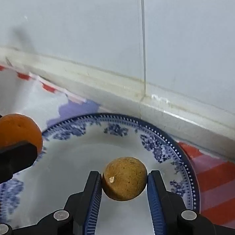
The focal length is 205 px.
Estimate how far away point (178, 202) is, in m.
0.085
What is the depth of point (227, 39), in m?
0.141
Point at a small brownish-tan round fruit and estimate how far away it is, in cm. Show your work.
Pixel: (124, 179)
Endpoints: (123, 157), (123, 201)
Size in pixels = 201 - 157 = 44 px
Real size: about 2.5 cm
Distance = focal length * real size / size in pixels = 205 * 2.5 / 44 = 11.6 cm
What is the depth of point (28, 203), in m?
0.198
